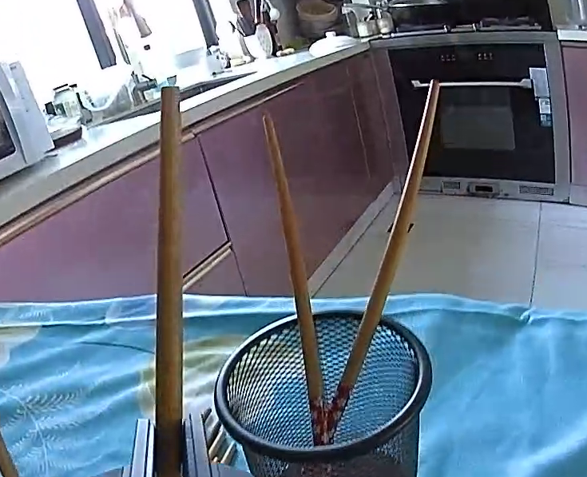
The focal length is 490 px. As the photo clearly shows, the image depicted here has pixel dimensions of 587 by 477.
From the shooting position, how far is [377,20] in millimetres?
2471

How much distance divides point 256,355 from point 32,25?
67.67 inches

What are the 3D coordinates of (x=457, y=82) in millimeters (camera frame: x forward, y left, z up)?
(2110, -782, 721)

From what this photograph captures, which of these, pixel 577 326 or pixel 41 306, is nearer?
pixel 577 326

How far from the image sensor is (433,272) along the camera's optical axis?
1806 mm

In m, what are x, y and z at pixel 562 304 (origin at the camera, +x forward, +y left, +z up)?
(1.487, -0.933, -0.175)

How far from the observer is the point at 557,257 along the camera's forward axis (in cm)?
173.0

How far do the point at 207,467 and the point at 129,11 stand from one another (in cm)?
158.4

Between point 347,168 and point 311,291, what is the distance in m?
0.572

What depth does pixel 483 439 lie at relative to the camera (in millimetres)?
255

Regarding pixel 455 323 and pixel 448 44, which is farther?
pixel 448 44

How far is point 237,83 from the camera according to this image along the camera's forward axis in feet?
4.689

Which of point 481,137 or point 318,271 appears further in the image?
point 481,137

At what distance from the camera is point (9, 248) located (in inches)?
29.56

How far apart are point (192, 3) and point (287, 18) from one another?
21.10 inches

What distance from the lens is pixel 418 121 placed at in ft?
7.550

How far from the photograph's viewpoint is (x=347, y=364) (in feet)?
0.693
